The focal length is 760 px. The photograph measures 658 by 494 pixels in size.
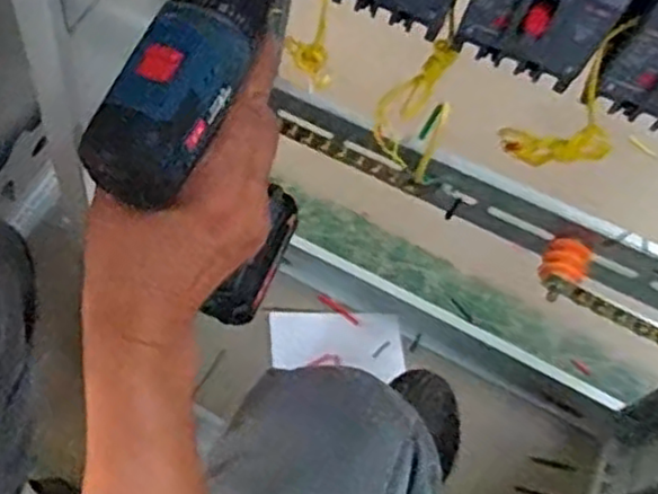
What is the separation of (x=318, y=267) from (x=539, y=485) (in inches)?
17.89

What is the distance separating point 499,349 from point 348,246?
283mm

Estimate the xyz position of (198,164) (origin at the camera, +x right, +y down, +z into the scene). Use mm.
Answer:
(-61, -38, 347)

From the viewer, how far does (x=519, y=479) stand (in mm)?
1270

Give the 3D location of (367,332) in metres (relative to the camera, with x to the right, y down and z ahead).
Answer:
(0.051, 0.129, 1.269)

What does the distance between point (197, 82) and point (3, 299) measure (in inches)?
14.93

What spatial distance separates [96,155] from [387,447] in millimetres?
254

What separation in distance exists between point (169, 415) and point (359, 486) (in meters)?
0.135

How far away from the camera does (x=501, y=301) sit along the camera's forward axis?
1.373 metres

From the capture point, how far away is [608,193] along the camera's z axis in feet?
5.374

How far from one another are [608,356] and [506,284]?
7.20 inches

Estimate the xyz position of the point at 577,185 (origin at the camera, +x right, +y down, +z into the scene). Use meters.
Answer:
(0.477, -0.132, 1.658)

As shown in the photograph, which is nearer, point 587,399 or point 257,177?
point 257,177

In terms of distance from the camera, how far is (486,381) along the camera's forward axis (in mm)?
1294

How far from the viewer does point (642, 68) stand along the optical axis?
1.507ft

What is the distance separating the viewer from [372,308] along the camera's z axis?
129.0cm

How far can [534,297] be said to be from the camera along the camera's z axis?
135.9 cm

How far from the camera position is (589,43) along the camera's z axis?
0.458 metres

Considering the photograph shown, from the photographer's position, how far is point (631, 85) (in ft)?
1.545
